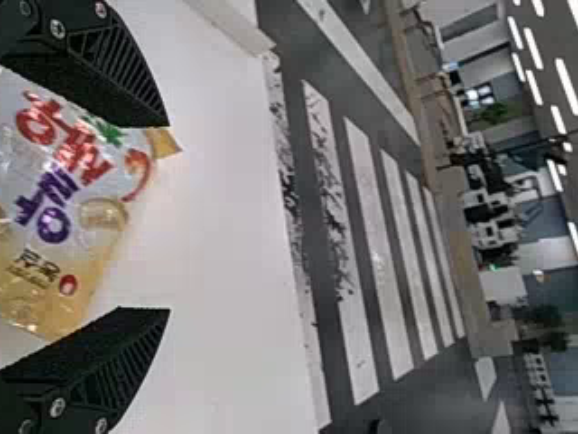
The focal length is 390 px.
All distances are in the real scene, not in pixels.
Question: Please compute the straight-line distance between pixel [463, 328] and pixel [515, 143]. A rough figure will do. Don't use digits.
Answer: one thousand fourteen centimetres

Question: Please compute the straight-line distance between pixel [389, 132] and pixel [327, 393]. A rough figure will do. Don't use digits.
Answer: three hundred fifty-one centimetres

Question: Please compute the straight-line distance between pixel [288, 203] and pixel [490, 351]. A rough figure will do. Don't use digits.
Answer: five hundred four centimetres

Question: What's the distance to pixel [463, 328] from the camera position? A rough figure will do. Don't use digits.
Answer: five hundred sixty-eight centimetres

